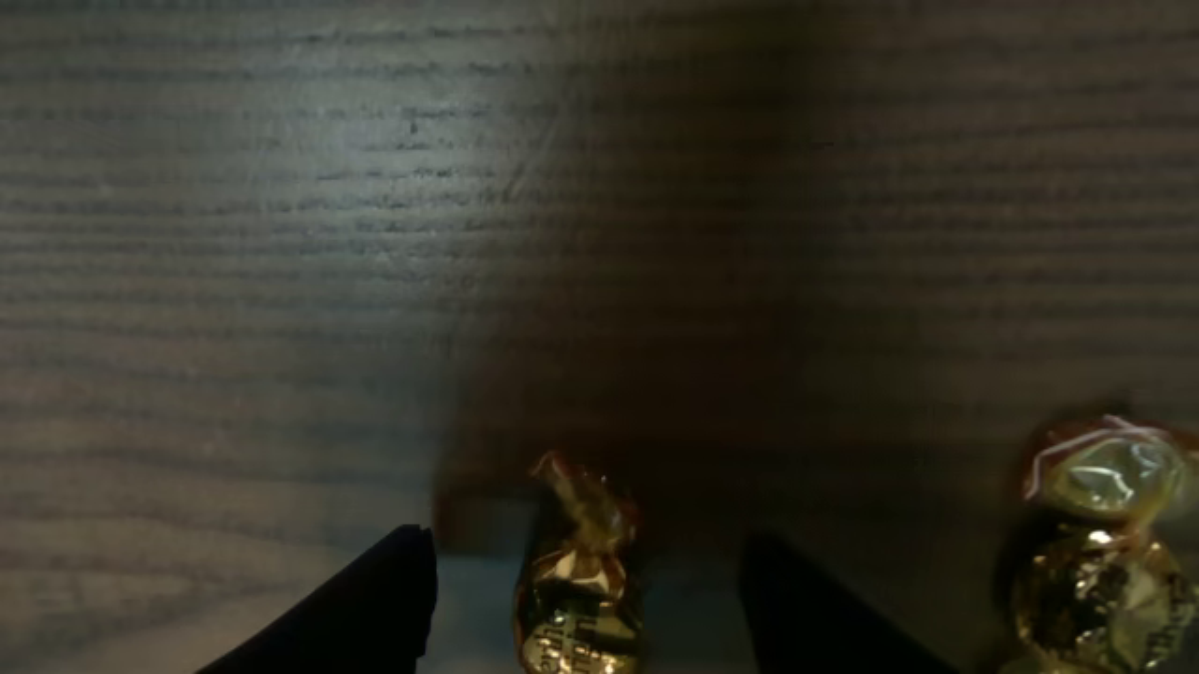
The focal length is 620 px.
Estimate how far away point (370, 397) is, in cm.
9.8
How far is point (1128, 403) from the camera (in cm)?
9.4
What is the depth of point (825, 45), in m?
0.083
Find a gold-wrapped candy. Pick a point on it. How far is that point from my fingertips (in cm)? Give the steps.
Where the fingertips would meet: pixel (598, 531), depth ~ 9.9 cm
Gold-wrapped candy: pixel (576, 586), depth ~ 9.3 cm
Forward = object depth - fingertip depth = 9.3 - 9.9 = -0.6 cm
Right of the fingertips ~ -0.3 cm
Down from the fingertips ~ 0.6 cm
Straight-line distance = sqrt(forward**2 + right**2 + down**2) = sqrt((-0.6)**2 + (-0.3)**2 + 0.6**2) = 0.9 cm
